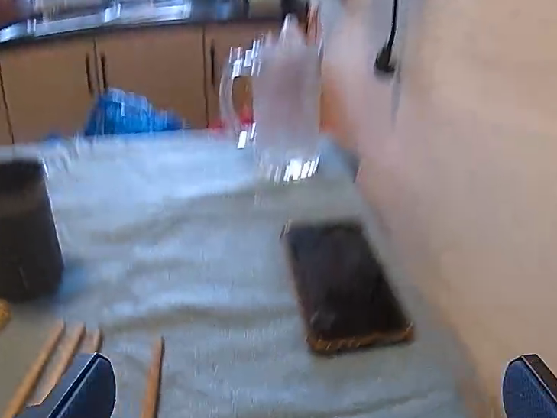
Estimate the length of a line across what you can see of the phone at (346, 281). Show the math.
Actual size ≈ 7.5 cm
Endpoints: (296, 294), (384, 273)
Size in pixels = √((384 − 296)² + (294 − 273)²) = 90 px
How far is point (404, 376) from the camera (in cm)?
30.2
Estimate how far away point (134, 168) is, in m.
0.56
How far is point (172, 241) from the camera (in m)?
0.43
